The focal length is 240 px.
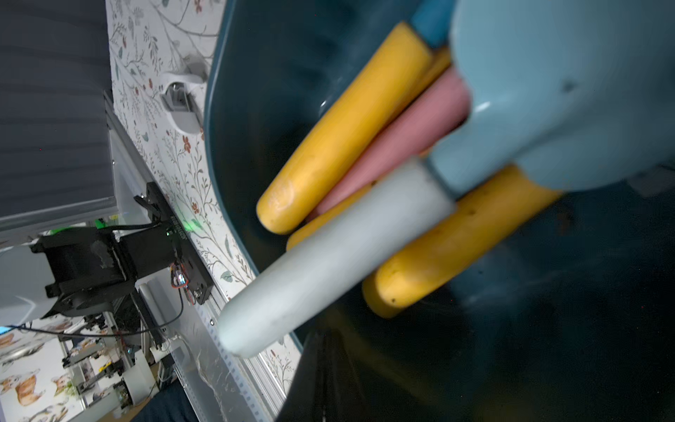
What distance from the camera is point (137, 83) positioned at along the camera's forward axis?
0.325m

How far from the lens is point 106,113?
46.6 centimetres

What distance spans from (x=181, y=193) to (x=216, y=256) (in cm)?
9.8

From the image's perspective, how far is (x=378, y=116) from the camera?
0.299ft

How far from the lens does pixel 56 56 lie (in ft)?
1.195

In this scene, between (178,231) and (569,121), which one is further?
(178,231)

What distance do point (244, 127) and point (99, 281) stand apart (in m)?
0.312

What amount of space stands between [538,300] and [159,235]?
1.373 feet

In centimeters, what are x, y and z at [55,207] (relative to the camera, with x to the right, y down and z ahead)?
(-59.4, 0.1, 51.6)

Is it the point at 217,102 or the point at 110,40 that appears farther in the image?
the point at 110,40

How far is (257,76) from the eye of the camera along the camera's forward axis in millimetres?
110

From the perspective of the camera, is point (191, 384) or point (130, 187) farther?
point (191, 384)

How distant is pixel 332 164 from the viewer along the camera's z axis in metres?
0.099

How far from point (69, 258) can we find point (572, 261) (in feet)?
1.445

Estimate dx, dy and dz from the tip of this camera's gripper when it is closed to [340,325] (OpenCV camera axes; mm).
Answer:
(6, 0, 13)

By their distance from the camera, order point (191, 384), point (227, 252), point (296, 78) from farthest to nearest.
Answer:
1. point (191, 384)
2. point (227, 252)
3. point (296, 78)

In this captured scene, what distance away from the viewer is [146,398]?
81.4 centimetres

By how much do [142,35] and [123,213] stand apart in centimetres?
45.6

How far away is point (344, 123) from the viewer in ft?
0.307

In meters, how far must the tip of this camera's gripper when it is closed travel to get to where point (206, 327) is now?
0.390

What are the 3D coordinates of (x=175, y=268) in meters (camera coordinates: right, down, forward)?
(-0.241, 0.092, 0.378)

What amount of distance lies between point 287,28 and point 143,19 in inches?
11.18

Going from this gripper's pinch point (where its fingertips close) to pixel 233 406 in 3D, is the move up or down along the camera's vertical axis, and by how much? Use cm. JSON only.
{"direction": "down", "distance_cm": 27.9}

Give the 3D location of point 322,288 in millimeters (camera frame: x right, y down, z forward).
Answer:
(-1, 22, 70)

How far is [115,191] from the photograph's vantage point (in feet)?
1.939

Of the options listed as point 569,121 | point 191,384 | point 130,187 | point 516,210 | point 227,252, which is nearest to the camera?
point 569,121

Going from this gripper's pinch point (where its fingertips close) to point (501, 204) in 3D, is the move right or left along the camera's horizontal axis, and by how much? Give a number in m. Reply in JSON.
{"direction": "right", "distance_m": 0.056}
